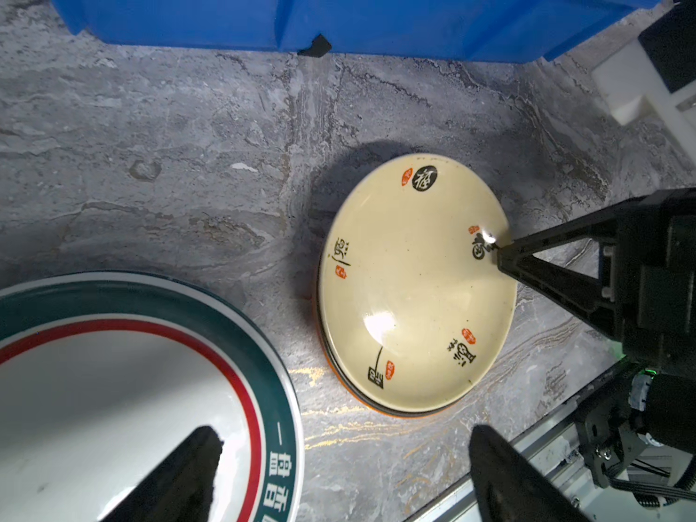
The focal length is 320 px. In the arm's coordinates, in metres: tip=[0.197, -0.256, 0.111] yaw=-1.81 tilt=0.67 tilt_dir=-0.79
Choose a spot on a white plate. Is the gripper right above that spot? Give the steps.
White plate: at (416, 296)
Where the gripper would land: (283, 381)
Gap right in the image ≈ 0.096 m
Gap up in the image ≈ 0.041 m
Image right, in the arm's axes = (cos(yaw), sin(yaw)) = (cos(-1.81), sin(-1.81)) = (-0.237, -0.972)
Image up, in the arm's axes = (-sin(yaw), cos(yaw)) = (0.972, -0.237)
Move = gap right × image right + gap up × image up = 0.096 × (-0.237, -0.972) + 0.041 × (0.972, -0.237) = (0.017, -0.103) m
Goal = tip + move = (0.197, -0.256) + (0.017, -0.103) = (0.214, -0.359) m
Distance to move = √(0.017² + (-0.103)²) = 0.104 m
Lined up (within 0.02 m)? 0.104 ≥ 0.02, so no
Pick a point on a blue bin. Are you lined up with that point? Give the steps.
Blue bin: at (461, 30)
Where the gripper would land: (283, 381)
Gap right in the image ≈ 0.113 m
Gap up in the image ≈ 0.207 m
Image right, in the arm's axes = (cos(yaw), sin(yaw)) = (cos(-1.81), sin(-1.81)) = (-0.237, -0.972)
Image up, in the arm's axes = (-sin(yaw), cos(yaw)) = (0.972, -0.237)
Move = gap right × image right + gap up × image up = 0.113 × (-0.237, -0.972) + 0.207 × (0.972, -0.237) = (0.174, -0.159) m
Goal = tip + move = (0.197, -0.256) + (0.174, -0.159) = (0.371, -0.415) m
Distance to move = √(0.174² + (-0.159)²) = 0.236 m
Lined up (within 0.02 m)? 0.236 ≥ 0.02, so no
